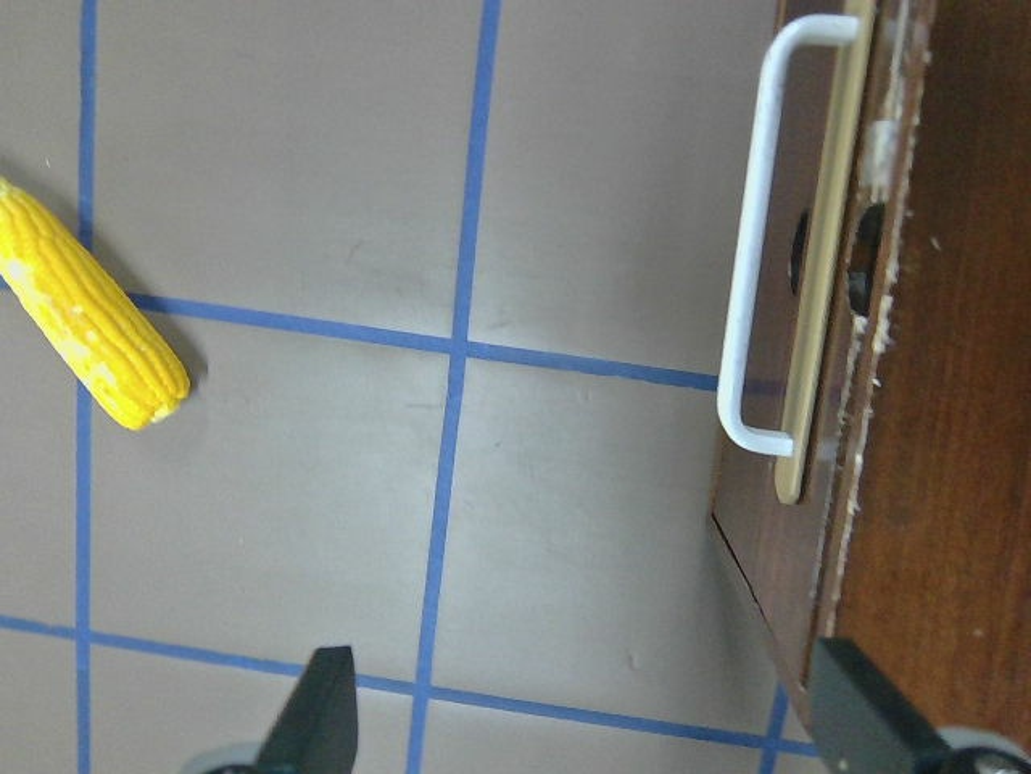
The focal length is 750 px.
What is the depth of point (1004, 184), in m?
0.23
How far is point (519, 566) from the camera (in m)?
0.49
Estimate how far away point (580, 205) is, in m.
0.45
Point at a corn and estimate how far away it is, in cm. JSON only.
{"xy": [113, 347], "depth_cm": 43.9}
